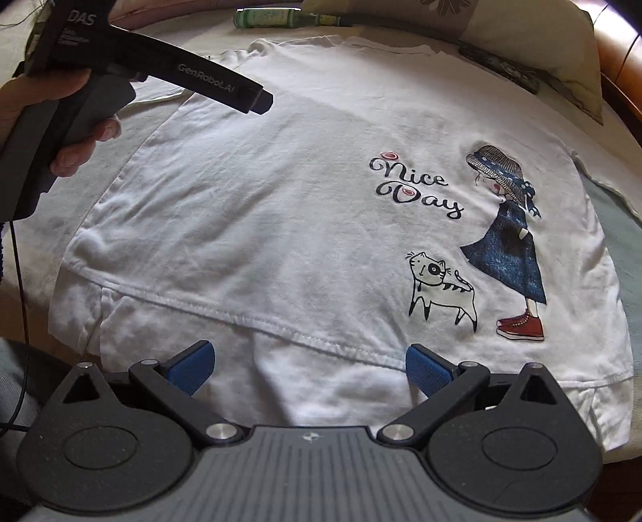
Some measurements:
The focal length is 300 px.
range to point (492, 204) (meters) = 0.200
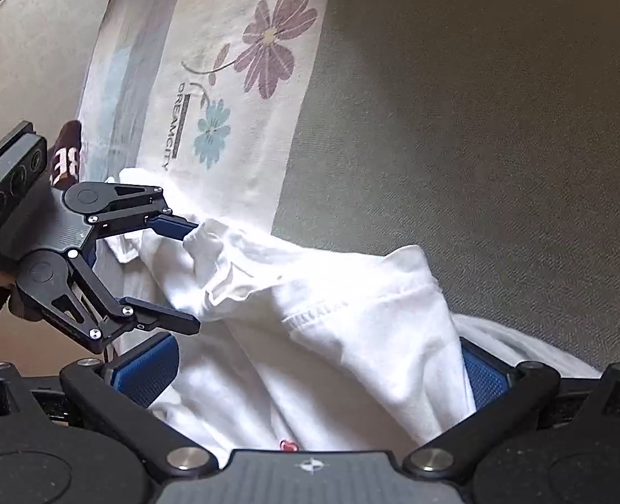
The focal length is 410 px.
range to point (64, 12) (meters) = 1.408
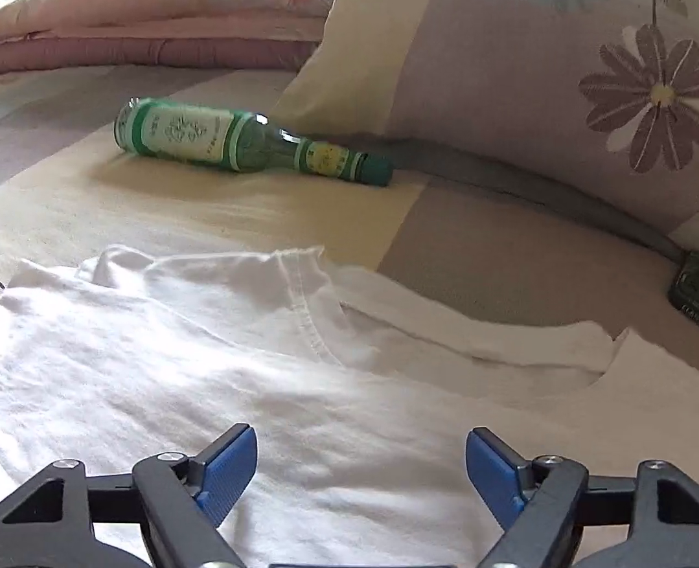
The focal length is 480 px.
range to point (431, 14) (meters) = 0.314
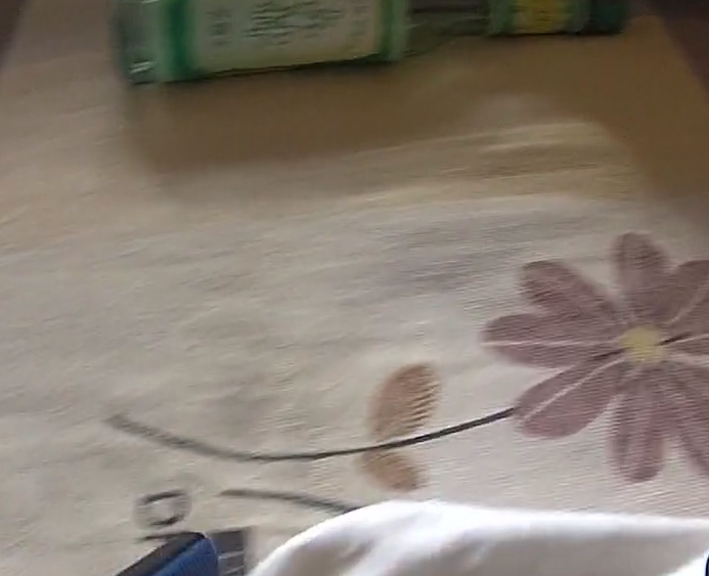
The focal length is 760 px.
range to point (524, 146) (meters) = 0.311
